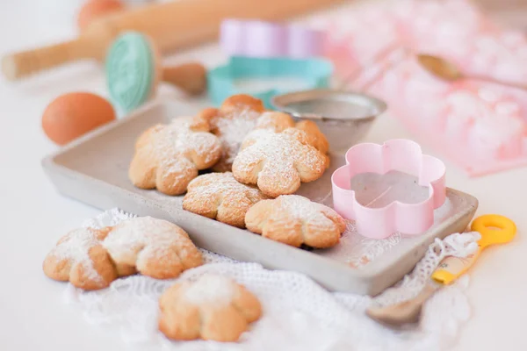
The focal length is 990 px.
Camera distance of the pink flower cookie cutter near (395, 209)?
About 0.565 m from the camera.
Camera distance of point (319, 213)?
About 0.564 m from the camera.
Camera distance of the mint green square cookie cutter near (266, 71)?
About 0.828 m from the camera.
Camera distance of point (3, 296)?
About 0.568 m from the camera.
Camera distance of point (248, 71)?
About 0.827 m from the camera.
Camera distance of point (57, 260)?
About 0.567 m from the camera.
